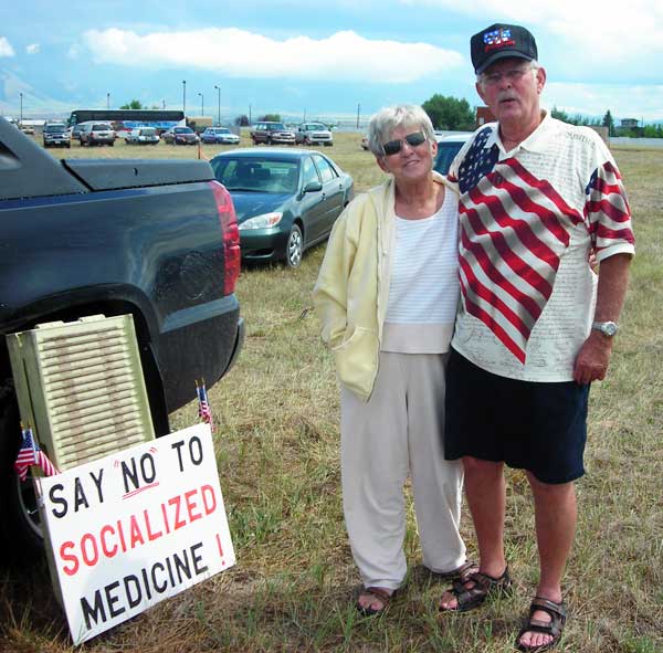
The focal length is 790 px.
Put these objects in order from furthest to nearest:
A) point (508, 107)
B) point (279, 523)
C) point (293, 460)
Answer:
point (293, 460) → point (279, 523) → point (508, 107)

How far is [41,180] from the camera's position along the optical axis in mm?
2504

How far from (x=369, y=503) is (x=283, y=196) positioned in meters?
6.83

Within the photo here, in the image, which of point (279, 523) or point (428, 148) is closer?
point (428, 148)

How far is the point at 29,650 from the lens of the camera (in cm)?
245

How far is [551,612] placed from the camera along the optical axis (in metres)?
2.62

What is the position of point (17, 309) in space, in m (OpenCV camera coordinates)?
(-0.93, -0.05, 2.33)

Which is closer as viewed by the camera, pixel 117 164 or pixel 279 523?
pixel 117 164

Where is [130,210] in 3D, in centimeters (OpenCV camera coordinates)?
(-67, -39, 265)

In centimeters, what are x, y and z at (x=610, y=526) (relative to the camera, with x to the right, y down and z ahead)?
(116, 83, 328)

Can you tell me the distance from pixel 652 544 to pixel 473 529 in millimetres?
706

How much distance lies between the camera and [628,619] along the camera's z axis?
2.71 m

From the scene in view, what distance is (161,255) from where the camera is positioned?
2.73 metres

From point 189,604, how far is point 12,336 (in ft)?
3.75

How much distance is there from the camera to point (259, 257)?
8688 millimetres

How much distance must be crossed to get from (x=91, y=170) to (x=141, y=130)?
178 ft

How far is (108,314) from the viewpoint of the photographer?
2623mm

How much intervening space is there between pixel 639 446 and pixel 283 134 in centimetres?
5097

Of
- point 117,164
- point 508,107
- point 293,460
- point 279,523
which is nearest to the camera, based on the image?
point 508,107

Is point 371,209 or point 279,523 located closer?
point 371,209

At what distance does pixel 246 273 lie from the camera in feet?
28.6

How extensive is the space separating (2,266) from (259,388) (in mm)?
2752

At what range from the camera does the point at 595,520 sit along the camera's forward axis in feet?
10.9
